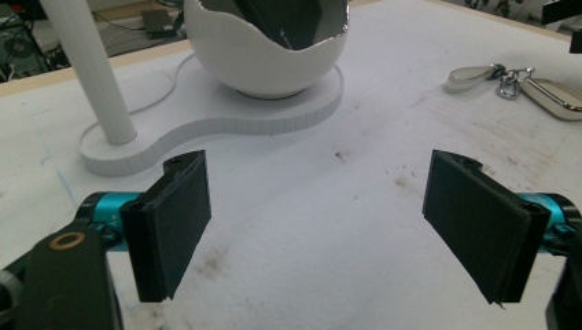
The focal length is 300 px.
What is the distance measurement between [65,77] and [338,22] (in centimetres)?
29.4

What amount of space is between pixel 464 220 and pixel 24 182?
0.853 ft

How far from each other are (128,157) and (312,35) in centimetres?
18.2

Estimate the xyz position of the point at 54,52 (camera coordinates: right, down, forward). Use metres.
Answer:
(-1.242, -0.588, 1.549)

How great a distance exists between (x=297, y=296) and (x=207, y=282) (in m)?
0.05

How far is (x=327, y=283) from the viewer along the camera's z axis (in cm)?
16.3

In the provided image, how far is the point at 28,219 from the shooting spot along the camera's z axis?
0.594 feet

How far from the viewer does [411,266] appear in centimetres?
17.4

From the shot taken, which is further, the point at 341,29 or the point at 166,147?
the point at 341,29

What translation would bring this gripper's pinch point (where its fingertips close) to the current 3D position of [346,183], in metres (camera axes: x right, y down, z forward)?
(0.031, 0.006, 0.104)

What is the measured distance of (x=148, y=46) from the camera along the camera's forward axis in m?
1.78

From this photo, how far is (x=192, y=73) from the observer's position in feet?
0.98

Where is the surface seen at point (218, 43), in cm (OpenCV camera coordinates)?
(-5.1, -8.7, 21.1)

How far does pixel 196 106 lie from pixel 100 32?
214.2 cm

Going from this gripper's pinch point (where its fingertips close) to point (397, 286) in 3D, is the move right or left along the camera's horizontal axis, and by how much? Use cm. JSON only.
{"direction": "right", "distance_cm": 4.9}

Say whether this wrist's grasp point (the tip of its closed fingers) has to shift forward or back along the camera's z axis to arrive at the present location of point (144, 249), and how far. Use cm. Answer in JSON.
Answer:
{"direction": "back", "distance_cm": 4.4}

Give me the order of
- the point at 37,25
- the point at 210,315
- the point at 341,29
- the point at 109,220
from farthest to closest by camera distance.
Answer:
the point at 37,25
the point at 341,29
the point at 210,315
the point at 109,220

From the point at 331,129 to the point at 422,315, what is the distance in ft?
0.52

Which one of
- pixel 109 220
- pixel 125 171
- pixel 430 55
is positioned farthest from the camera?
pixel 430 55

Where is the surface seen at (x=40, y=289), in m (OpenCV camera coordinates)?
(-0.043, 0.021, 0.050)

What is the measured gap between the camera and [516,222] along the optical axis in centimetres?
6.8

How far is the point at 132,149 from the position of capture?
8.37 inches

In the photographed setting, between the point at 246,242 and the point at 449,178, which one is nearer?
the point at 449,178

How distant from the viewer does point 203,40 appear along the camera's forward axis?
8.58 inches

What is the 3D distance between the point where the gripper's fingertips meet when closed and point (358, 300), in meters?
0.08

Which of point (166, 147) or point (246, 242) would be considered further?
point (166, 147)

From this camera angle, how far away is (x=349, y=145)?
0.25 metres
